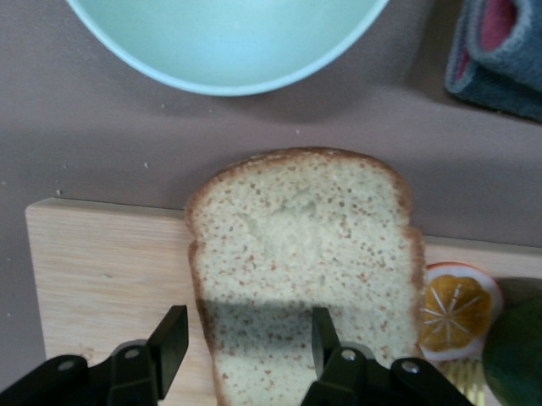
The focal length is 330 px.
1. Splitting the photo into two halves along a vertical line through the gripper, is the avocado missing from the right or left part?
left
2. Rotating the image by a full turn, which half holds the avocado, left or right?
right
